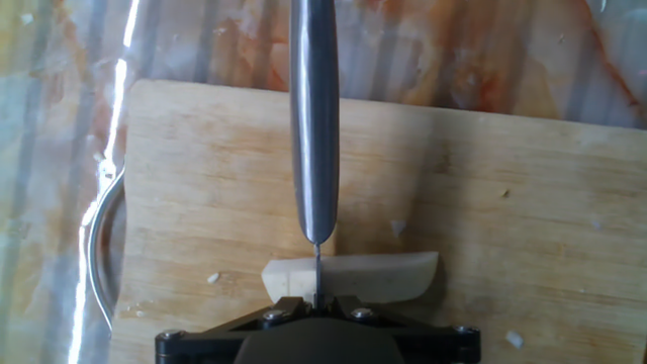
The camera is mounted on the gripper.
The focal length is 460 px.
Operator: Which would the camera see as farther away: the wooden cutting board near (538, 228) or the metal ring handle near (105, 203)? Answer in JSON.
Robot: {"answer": "metal ring handle"}
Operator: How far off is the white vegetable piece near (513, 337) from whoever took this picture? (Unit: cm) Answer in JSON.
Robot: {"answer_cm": 27.5}
